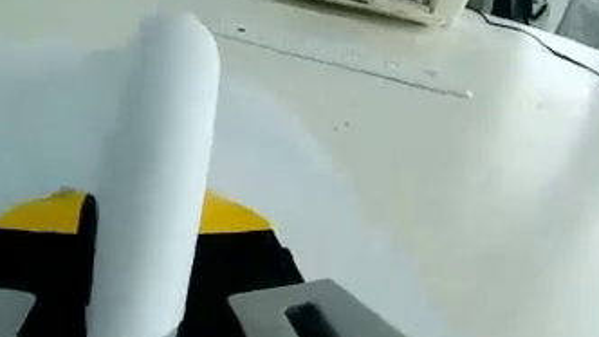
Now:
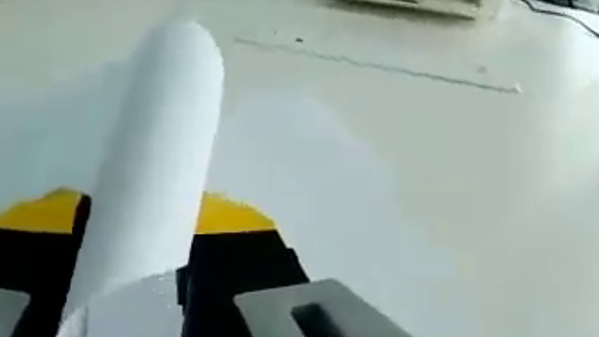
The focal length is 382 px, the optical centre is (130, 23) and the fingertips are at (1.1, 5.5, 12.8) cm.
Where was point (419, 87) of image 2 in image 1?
[374, 87]
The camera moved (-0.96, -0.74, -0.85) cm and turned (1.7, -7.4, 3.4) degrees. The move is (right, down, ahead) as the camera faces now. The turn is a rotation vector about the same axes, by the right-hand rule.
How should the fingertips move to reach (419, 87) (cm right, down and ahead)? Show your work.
Match in image 1: (374, 87)
Lens distortion: too large to triangulate
Estimated depth: about 23.7 cm
Right of the camera: about 23.0 cm
Down from the camera: about 5.1 cm
Offset = (right, down, depth) - fingertips = (23.0, 5.1, 23.7) - (1.1, 5.5, 12.8) = (21.9, -0.4, 10.9) cm
If I closed now, would that point be between the fingertips? no
